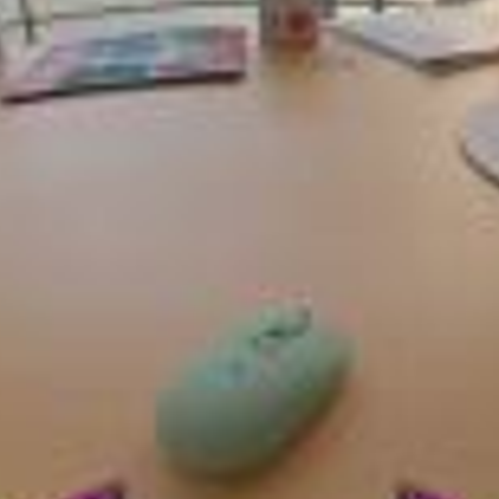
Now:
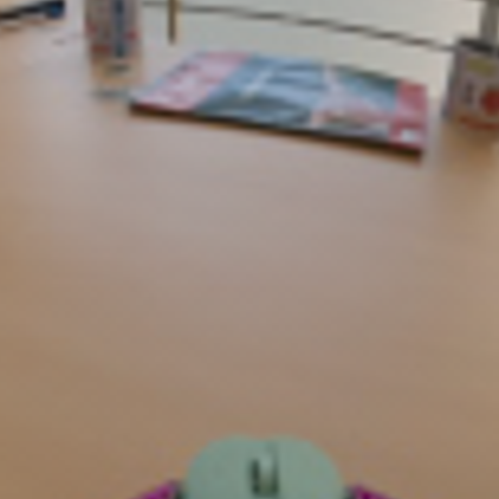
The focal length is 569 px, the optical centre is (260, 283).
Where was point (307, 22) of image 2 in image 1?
[156, 7]
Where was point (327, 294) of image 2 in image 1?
[172, 182]
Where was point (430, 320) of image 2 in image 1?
[254, 181]
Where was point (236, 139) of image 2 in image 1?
[91, 101]
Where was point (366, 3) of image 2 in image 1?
out of view
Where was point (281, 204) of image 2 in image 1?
[131, 135]
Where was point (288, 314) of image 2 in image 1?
[144, 201]
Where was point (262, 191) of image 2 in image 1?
[115, 130]
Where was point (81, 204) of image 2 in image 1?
out of view
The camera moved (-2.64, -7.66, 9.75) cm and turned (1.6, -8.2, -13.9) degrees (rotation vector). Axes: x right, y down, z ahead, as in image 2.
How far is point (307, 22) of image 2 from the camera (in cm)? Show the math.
Match in image 1: (156, 7)
Lens distortion: too large to triangulate
Estimated depth ≈ 185.2 cm
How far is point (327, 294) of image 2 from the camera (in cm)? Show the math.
Match in image 1: (172, 182)
Lens distortion: small
With the camera's turn undone = (172, 182) rotated by (-1.6, 8.2, 13.9) degrees = (278, 191)
Parallax in y = 191 - 294 = -103 px
Pixels from centre = 191 - 283 = -92 px
Depth = (focal length * move down - pixels from centre * move ahead) / parallax = (569 * (-7.66) - (-92) * 9.75) / (-103) = (-4358.54 - (-897)) / (-103) = -3461.54 / (-103) = 33.6 cm
